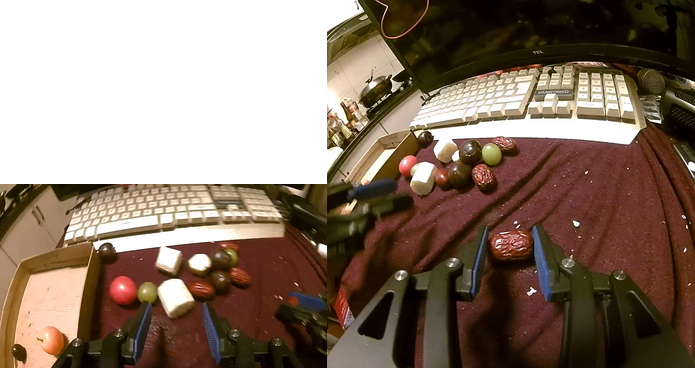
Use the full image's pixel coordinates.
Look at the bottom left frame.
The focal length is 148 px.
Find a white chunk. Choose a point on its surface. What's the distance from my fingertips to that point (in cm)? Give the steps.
Where the fingertips would meet: pixel (176, 304), depth ≈ 13.1 cm
White chunk: pixel (174, 297), depth ≈ 13.8 cm
Forward = object depth − fingertip depth = 13.8 − 13.1 = 0.7 cm
Right of the fingertips ≈ -0.2 cm
Down from the fingertips ≈ -0.5 cm
Straight-line distance = √(forward² + right² + down²) = √(0.7² + (-0.2)² + (-0.5)²) = 0.9 cm
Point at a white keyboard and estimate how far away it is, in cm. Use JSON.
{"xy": [173, 210], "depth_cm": 22.6}
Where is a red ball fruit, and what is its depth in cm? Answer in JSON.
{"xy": [122, 290], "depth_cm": 14.5}
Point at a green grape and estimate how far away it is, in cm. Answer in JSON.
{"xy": [146, 291], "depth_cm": 15.2}
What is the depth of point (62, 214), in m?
0.909
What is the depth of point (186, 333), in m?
0.140
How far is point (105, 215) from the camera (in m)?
0.227
